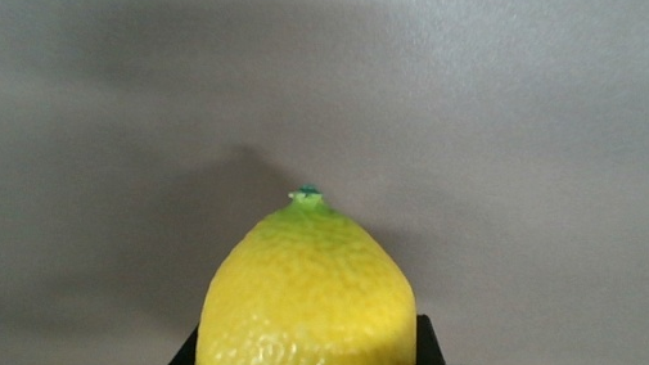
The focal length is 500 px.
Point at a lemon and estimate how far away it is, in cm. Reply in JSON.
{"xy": [306, 346], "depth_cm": 10.6}
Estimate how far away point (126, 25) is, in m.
0.168
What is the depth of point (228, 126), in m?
0.179
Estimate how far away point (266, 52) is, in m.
0.173
